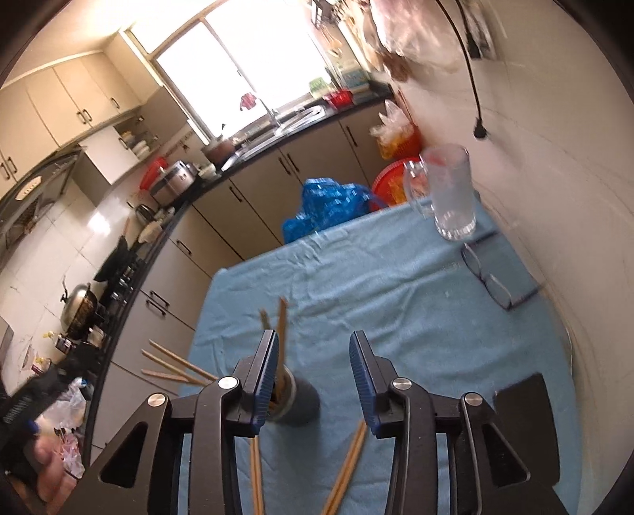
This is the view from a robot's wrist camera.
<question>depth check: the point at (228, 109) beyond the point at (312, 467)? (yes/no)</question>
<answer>yes</answer>
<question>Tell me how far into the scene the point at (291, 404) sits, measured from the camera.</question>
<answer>0.254 m</answer>
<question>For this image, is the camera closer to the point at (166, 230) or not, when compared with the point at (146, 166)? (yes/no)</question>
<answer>yes</answer>
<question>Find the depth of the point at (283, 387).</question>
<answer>0.252 m</answer>
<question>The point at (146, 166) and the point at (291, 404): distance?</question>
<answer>2.324 m</answer>
